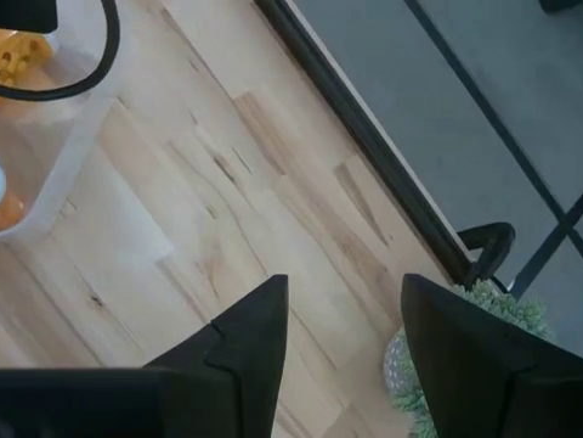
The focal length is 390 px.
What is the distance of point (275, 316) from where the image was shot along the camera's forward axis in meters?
0.08

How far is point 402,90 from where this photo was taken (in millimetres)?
1620

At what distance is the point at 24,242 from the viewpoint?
311 mm

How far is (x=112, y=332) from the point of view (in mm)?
318

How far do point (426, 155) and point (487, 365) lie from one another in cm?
164.2

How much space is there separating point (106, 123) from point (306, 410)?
0.31 meters

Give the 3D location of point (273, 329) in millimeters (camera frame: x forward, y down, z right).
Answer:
(83, 23, -4)

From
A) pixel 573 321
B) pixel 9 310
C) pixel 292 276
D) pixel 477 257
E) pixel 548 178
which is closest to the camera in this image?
pixel 9 310

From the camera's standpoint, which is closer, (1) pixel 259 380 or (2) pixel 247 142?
(1) pixel 259 380

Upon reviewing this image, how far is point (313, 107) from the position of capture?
1.424 ft

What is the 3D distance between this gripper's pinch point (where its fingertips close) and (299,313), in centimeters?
27.7

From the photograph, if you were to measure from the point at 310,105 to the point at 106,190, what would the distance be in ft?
0.74

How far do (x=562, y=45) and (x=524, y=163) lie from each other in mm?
885

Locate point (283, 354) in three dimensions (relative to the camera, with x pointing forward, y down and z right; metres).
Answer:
(0.095, 0.033, -0.002)

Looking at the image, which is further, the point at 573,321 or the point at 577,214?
the point at 577,214

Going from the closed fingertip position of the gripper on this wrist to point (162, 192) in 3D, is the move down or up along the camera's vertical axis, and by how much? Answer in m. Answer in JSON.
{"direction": "up", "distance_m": 0.042}

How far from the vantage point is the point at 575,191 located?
6.198 ft

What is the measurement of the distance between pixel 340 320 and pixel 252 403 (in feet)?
1.09

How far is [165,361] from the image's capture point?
0.203 feet

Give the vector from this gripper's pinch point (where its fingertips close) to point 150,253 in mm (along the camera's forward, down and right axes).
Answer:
(233, 11, -136)

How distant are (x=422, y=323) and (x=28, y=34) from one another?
361 millimetres

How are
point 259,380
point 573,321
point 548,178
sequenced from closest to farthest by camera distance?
point 259,380
point 573,321
point 548,178

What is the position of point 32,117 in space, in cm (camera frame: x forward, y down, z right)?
(33.3, -8.4, -21.4)

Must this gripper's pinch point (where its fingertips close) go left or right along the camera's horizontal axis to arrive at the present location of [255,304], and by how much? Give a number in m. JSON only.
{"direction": "left", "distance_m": 0.023}

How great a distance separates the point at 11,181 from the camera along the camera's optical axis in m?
0.32

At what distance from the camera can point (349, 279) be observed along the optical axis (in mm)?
403

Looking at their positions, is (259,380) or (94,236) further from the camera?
(94,236)
